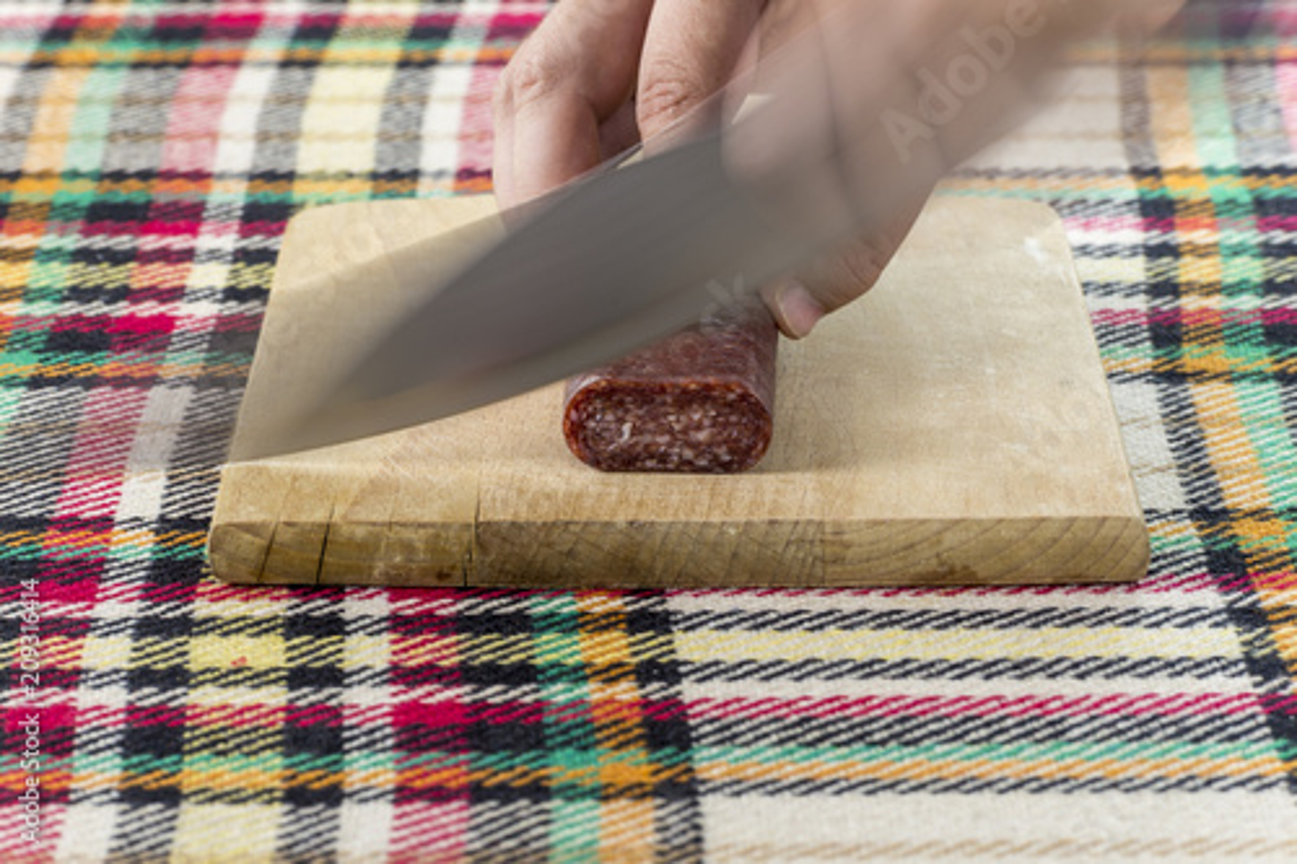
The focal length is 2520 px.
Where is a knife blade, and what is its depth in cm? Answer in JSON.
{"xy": [582, 307], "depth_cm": 54.9}
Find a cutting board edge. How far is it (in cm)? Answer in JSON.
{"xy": [683, 561], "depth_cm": 56.6}
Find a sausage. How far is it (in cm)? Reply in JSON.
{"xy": [680, 400], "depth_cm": 56.9}
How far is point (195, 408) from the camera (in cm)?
62.0
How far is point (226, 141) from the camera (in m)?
0.732
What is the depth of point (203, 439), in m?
0.608
